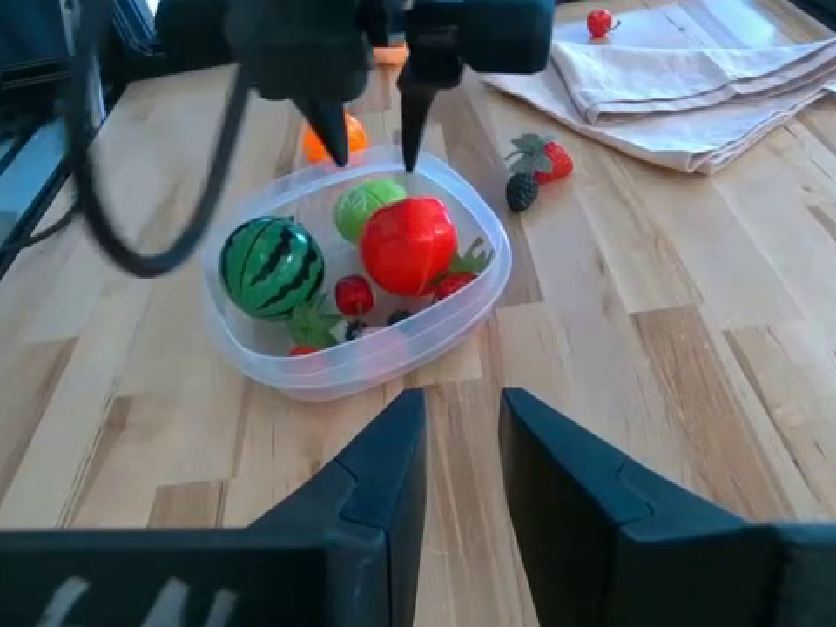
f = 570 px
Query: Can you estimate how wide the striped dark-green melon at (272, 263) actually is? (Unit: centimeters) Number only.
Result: 5.5
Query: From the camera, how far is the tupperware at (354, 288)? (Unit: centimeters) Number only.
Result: 32.4
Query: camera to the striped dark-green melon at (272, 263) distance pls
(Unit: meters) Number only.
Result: 0.304
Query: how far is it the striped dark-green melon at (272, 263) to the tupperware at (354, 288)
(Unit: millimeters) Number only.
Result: 48
